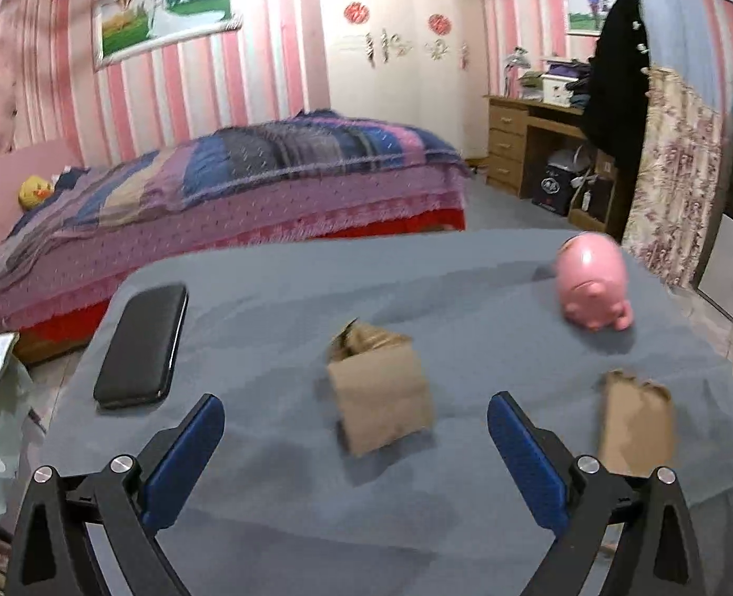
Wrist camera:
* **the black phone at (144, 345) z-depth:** 244 mm
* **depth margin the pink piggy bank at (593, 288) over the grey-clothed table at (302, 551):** 100 mm
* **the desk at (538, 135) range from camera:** 1853 mm
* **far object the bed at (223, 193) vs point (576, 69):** point (576, 69)
